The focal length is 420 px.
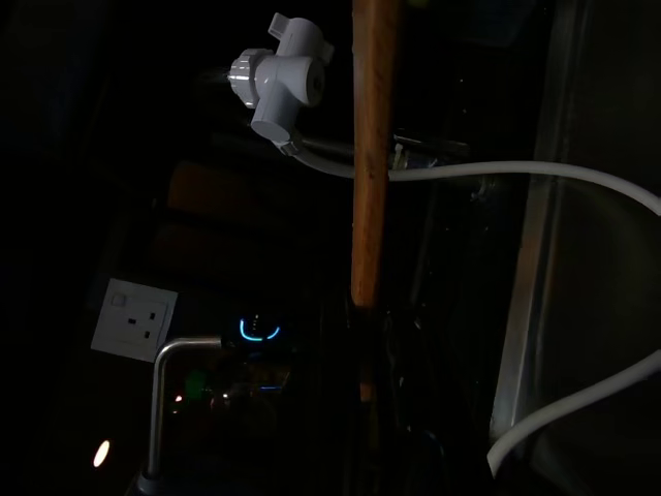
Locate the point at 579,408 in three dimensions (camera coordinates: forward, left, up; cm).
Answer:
(31.2, -19.5, -12.2)

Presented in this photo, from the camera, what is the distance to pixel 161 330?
1.524 ft

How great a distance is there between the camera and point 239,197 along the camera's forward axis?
19.39 inches

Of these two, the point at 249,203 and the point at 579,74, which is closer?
the point at 579,74

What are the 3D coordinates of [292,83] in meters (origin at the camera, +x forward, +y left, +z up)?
(0.270, 0.024, 0.111)

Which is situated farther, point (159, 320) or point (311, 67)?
point (159, 320)

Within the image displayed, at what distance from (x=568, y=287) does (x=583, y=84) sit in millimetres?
193

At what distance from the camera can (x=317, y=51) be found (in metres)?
0.290

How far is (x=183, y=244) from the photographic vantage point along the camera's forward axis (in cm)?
48.4

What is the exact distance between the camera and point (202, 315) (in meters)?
0.468

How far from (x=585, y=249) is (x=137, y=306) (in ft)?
1.529

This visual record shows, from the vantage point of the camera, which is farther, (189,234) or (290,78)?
(189,234)

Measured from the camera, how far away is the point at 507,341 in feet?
1.185

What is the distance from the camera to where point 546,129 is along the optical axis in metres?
0.385

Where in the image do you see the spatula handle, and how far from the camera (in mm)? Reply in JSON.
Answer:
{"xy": [374, 144], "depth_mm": 74}

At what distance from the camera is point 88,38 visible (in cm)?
47.9

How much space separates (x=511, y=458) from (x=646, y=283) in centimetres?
19.2

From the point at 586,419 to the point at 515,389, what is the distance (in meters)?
0.053
